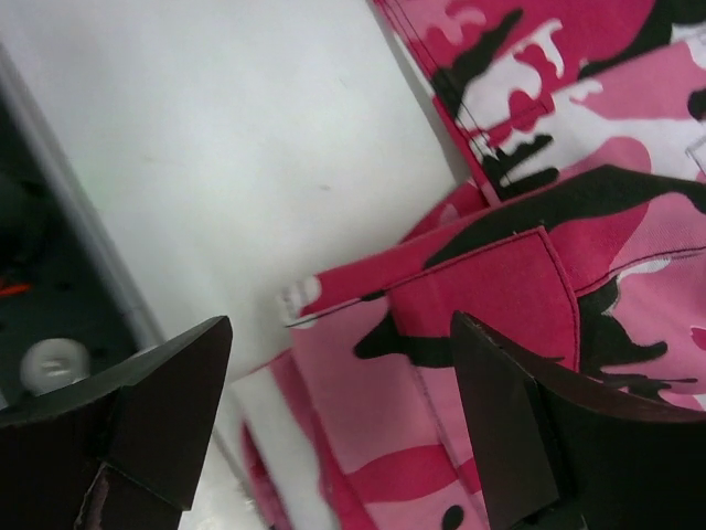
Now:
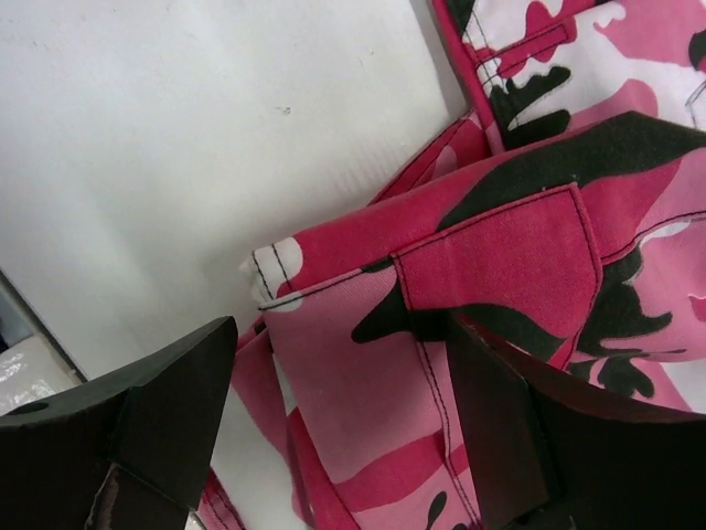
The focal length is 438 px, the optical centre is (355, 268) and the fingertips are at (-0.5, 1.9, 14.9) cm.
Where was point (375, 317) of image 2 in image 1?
[372, 337]
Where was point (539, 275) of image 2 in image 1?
[519, 306]
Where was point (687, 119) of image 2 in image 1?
[688, 164]
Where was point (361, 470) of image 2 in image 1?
[368, 464]
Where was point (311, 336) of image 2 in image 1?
[322, 349]
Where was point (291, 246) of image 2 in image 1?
[311, 282]
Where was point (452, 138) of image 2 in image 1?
[454, 198]
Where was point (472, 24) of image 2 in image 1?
[463, 112]
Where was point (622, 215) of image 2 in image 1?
[591, 253]
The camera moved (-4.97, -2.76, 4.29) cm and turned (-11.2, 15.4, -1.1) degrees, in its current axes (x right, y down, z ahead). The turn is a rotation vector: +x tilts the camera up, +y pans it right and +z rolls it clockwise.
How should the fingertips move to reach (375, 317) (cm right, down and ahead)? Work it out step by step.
Match in image 1: (372, 337)
Lens distortion: small
Corrected for the turn = (372, 337) rotated by (11.2, -15.4, 1.1) degrees = (252, 250)
Shift in x = 252 - 375 = -123 px
Pixels from centre = 252 - 355 = -103 px
Depth = (focal length × move right - pixels from centre × move ahead) / shift = (438 × (-4.97) - (-103) × 4.29) / (-123) = (-2176.86 - (-441.87)) / (-123) = -1734.99 / (-123) = 14.1 cm
Right of the camera = (x - centre x) × depth / focal length = (375 - 355) × 14.1 / 438 = 0.6 cm
Down from the camera = (y - centre y) × depth / focal length = (317 - 268) × 14.1 / 438 = 1.6 cm
From the fingertips = (right, down, depth) - fingertips = (0.6, 1.6, 14.1) - (-0.5, 1.9, 14.9) = (1.1, -0.3, -0.8) cm
If I closed now, would that point be between the fingertips? yes
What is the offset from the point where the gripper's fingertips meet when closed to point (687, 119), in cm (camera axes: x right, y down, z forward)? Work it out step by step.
Match in image 1: (688, 164)
Lens distortion: small
Corrected for the turn = (688, 164) rotated by (11.2, -15.4, 1.1) degrees = (546, 96)
Shift in x = 546 - 687 = -141 px
Pixels from centre = 546 - 355 = 191 px
Depth = (focal length × move right - pixels from centre × move ahead) / shift = (438 × (-4.97) - 191 × 4.29) / (-141) = (-2176.86 - 819.39) / (-141) = -2996.25 / (-141) = 21.2 cm
Right of the camera ≈ 16.3 cm
Down from the camera ≈ -7.3 cm
From the fingertips = (right, down, depth) - fingertips = (16.3, -7.3, 21.2) - (-0.5, 1.9, 14.9) = (16.8, -9.2, 6.3) cm
If I closed now, would that point be between the fingertips? no
